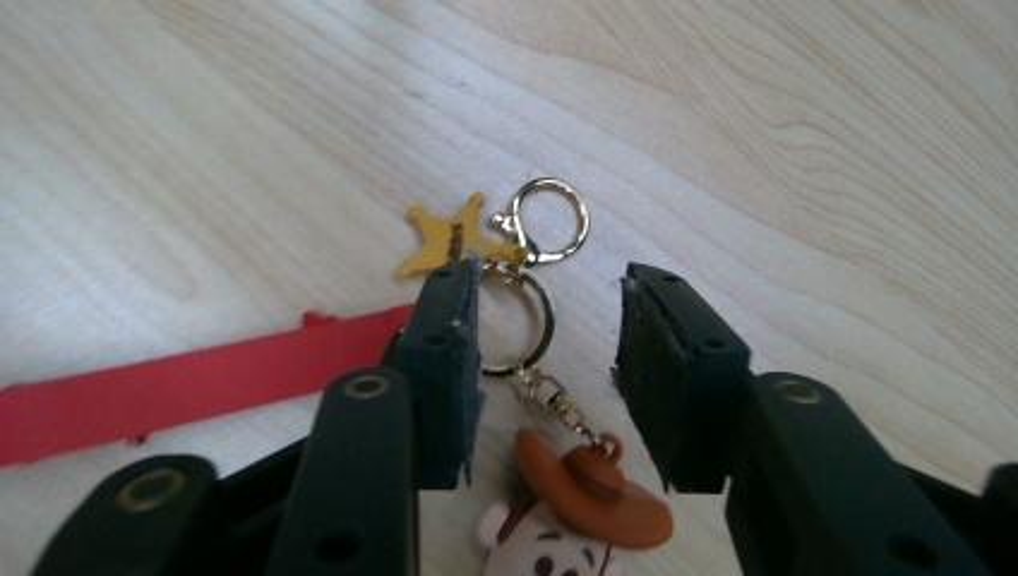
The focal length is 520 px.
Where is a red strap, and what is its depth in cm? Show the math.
Position in the image: (181, 385)
Endpoints: (198, 351), (213, 416)
Size in pixels = sqrt((213 - 198)^2 + (416 - 351)^2) = 67 px
Real size: about 1.5 cm
Distance from the camera = focal length * real size / size in pixels = 520 * 1.5 / 67 = 11.6 cm
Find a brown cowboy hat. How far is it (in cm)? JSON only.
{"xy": [594, 481], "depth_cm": 11.6}
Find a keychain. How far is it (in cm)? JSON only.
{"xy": [529, 325], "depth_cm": 14.3}
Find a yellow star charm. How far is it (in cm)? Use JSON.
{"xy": [442, 236], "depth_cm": 13.5}
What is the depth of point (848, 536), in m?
0.05
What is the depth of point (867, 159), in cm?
17.1
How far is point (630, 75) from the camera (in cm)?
15.7
